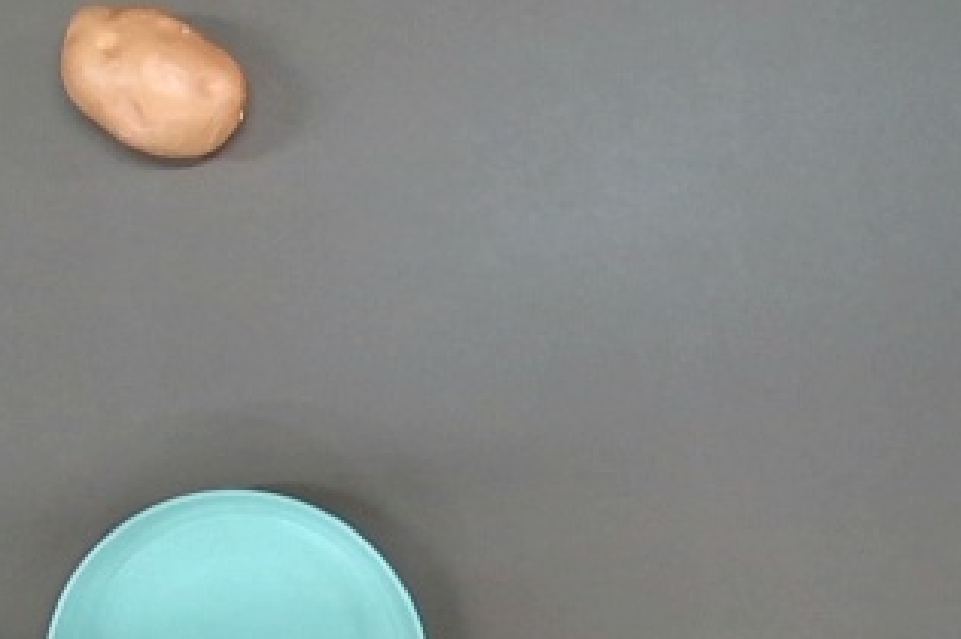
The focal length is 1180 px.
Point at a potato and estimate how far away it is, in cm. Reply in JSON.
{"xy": [147, 77], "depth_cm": 55.4}
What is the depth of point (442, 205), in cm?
61.3
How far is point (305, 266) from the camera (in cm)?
61.4
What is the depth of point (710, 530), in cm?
62.6
